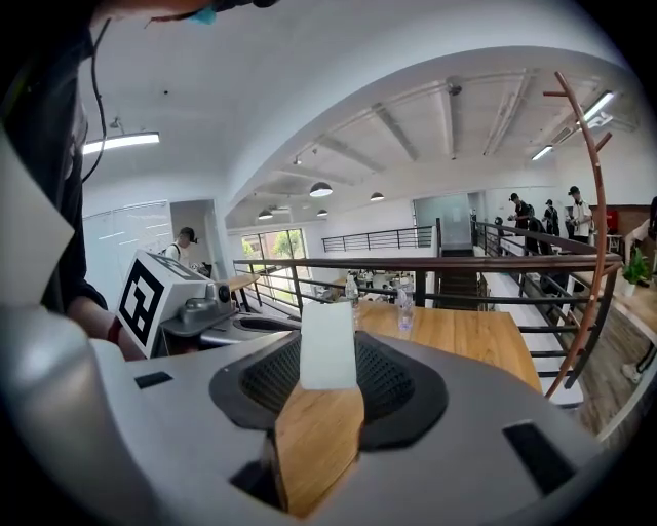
**Depth-wise, which is further back, point <310, 253> or the container at <326, 334>?**
point <310, 253>

**Quick one: depth of point <392, 240>? Give it in m.**
5.34

**Determine whether point <281, 189> is positioned farther from the camera than point <347, 137>.**
Yes

**For point <200, 194> and point <346, 225>, which is farther from the camera?**
point <346, 225>

**Estimate the camera's range to point <445, 171>. Give it in m.**
3.96

